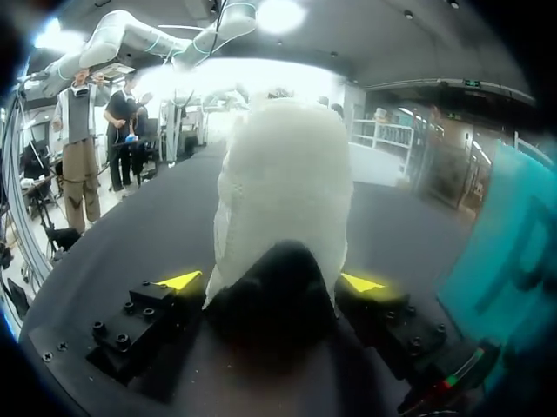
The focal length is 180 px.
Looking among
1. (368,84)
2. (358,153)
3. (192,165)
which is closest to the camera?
(358,153)

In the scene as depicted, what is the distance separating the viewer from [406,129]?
241.9cm

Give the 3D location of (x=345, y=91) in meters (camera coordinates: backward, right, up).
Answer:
(-3.815, 1.935, 3.156)

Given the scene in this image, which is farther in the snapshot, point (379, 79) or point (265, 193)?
point (379, 79)

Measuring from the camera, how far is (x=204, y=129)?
322.3cm

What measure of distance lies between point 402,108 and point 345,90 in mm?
1651

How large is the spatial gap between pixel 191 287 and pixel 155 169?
2105 millimetres

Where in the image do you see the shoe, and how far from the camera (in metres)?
[283, 191], 0.069 metres

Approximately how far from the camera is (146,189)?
0.941 ft

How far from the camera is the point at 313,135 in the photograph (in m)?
0.07

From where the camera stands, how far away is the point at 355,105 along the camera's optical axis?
4.00 m

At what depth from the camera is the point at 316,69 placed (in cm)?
347.3

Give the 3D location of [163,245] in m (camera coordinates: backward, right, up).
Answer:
(-0.160, -0.111, -0.035)

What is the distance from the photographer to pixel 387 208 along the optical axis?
0.31 m

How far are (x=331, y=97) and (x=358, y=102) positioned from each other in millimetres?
816

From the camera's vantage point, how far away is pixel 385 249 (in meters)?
0.19

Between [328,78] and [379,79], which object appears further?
[328,78]

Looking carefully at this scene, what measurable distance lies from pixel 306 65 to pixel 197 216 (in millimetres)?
4880
